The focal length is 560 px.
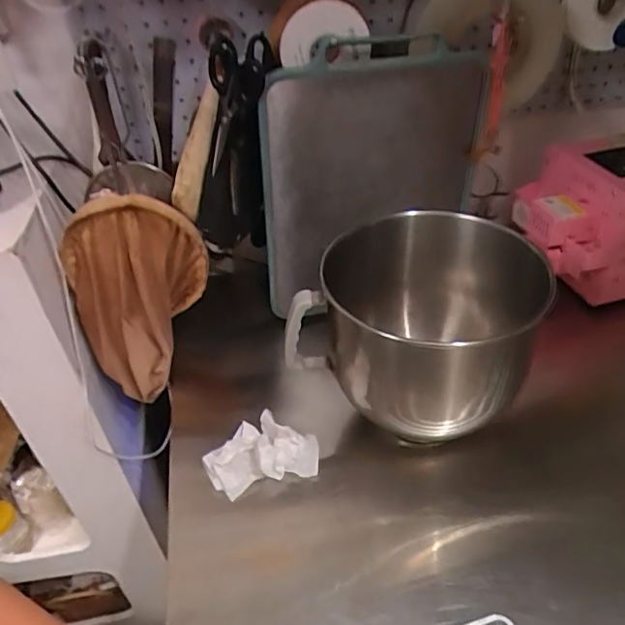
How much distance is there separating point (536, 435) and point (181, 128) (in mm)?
819

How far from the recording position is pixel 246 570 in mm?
1257

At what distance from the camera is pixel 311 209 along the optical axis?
73.4 cm

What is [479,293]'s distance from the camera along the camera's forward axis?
72.2 centimetres

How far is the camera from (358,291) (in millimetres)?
727

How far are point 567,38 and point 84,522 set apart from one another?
3.574 ft

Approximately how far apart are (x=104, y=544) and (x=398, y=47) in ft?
3.156

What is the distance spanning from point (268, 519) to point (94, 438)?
52.9 centimetres

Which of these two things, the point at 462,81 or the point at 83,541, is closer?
the point at 462,81

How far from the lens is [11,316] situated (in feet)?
2.264

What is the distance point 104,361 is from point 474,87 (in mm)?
613

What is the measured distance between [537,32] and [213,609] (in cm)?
127.6

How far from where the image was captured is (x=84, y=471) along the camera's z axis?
90.1cm

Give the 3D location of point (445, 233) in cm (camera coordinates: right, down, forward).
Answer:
(15.9, -9.4, 66.4)

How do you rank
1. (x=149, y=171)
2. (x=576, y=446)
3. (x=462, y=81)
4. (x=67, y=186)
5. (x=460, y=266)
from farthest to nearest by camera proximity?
(x=576, y=446)
(x=67, y=186)
(x=149, y=171)
(x=460, y=266)
(x=462, y=81)

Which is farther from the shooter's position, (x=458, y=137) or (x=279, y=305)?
(x=279, y=305)

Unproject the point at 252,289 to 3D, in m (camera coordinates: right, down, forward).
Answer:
(-0.107, -0.040, 0.988)

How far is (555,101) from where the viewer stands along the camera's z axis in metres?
0.873

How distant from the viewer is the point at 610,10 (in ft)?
2.278

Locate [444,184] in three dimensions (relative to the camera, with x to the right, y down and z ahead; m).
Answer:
(0.176, -0.171, 0.742)

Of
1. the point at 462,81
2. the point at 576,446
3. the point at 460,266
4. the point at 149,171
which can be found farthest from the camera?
the point at 576,446

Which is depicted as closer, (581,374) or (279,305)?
(279,305)

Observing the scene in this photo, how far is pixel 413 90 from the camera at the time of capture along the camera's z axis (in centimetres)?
64.3
